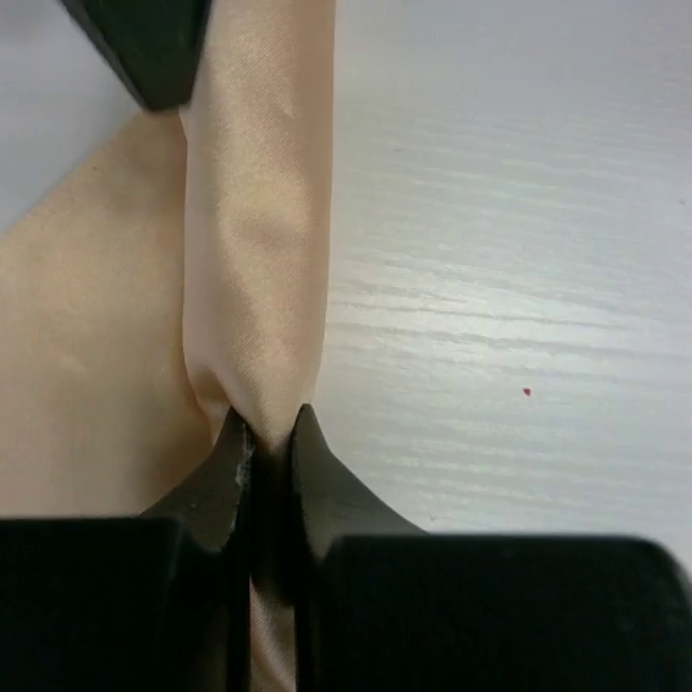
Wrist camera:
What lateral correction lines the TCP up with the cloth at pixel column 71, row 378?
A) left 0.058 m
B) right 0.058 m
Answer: A)
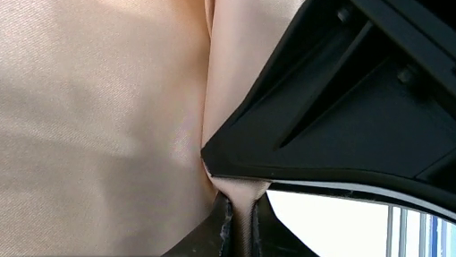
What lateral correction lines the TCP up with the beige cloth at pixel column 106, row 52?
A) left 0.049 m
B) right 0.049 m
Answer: A)
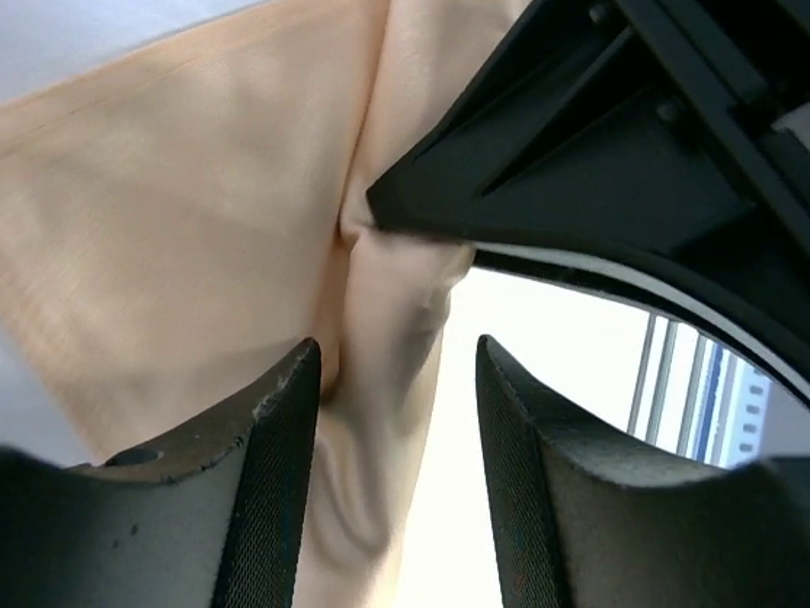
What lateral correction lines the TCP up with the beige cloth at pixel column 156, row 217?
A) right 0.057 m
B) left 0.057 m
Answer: B)
